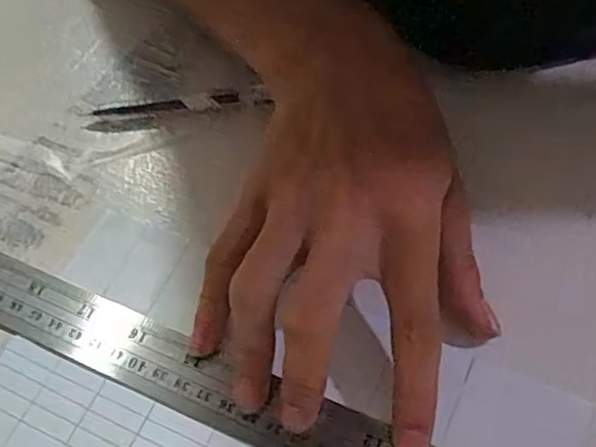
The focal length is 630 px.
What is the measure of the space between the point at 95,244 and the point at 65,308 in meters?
0.032

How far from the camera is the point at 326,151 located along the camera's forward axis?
0.233m

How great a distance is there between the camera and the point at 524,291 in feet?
0.853

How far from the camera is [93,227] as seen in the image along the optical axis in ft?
0.918

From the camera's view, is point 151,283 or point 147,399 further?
point 151,283

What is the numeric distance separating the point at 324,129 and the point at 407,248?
55 millimetres

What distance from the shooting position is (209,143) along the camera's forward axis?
1.007ft

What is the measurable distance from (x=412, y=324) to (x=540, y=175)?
0.114 meters

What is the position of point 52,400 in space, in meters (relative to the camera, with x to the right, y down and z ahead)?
(-0.096, 0.069, 0.236)

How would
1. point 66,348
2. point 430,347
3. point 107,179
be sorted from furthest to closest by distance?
1. point 107,179
2. point 66,348
3. point 430,347

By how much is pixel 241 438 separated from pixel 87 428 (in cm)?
5.9

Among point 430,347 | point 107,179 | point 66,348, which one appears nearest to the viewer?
point 430,347

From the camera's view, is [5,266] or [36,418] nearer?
[36,418]

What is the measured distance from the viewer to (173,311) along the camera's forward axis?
258 mm

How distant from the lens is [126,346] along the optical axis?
0.247m

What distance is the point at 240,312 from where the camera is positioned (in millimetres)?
219

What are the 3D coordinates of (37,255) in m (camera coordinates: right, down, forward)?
(-0.115, 0.015, 0.273)

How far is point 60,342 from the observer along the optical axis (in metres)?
0.248

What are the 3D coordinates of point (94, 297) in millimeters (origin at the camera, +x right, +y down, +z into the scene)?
(-86, 32, 259)

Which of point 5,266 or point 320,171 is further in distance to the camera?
point 5,266

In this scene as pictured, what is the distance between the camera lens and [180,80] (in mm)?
330

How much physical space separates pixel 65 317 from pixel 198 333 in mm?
59
